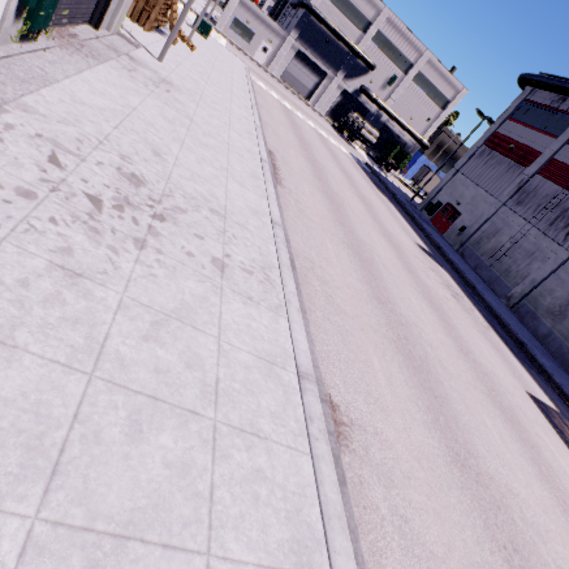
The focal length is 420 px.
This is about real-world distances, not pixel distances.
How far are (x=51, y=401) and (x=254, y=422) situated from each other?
202 cm

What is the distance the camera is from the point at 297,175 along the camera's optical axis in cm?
1732

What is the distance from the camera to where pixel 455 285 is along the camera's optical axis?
21724 millimetres

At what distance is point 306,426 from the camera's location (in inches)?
198

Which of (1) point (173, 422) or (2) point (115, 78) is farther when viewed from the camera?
(2) point (115, 78)

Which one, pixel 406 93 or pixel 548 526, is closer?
pixel 548 526

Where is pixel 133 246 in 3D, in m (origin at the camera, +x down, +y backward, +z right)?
(-0.50, -5.60, -1.99)

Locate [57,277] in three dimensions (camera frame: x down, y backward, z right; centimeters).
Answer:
(-7, -435, -231)

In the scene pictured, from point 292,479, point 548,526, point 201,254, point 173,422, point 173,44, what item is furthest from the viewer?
point 173,44

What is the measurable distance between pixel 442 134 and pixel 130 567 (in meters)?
80.6

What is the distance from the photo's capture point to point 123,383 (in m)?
3.87

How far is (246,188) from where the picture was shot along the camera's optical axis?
35.0 ft

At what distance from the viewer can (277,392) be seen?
5183 millimetres

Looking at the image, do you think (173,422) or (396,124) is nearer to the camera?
(173,422)

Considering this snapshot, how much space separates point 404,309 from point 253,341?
25.9 ft

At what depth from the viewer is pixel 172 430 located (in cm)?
382

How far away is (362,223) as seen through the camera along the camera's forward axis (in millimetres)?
18448

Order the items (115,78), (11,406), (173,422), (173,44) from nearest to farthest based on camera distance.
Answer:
(11,406) → (173,422) → (115,78) → (173,44)

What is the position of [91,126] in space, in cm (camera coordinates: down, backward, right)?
(-283, -759, -344)

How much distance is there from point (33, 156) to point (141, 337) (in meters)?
3.21

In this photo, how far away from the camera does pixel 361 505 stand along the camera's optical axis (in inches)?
197

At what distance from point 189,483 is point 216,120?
42.7ft

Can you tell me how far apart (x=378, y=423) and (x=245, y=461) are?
10.6ft
